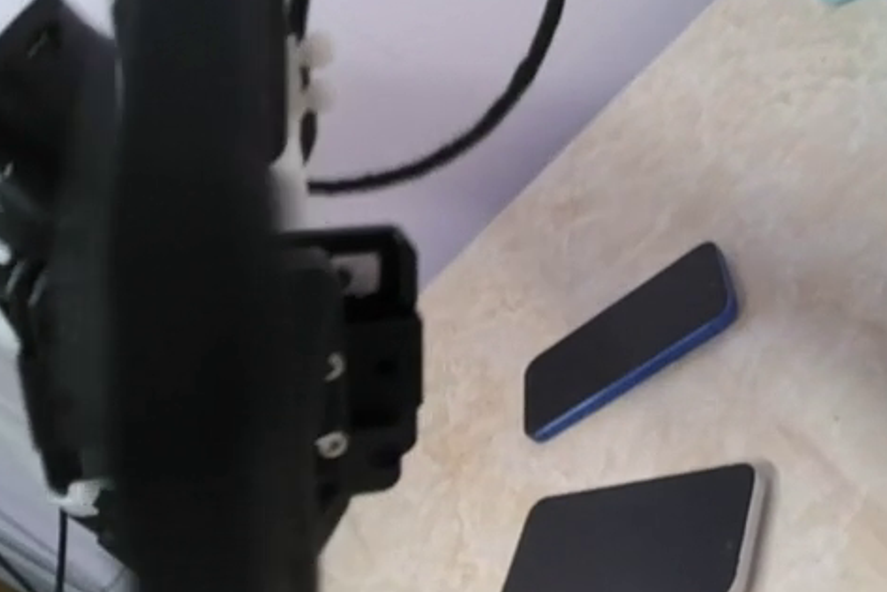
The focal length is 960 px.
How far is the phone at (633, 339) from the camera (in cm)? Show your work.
True size ≈ 14.9 cm
Endpoints: (524, 415), (730, 274)
Size in the image = sqrt((730 - 524)^2 + (415 - 274)^2) = 250 px
Depth = focal length * true size / size in the image = 960 * 14.9 / 250 = 57.2 cm
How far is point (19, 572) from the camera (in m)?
0.854
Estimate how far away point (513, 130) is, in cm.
81.8
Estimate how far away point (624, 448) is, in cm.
50.1
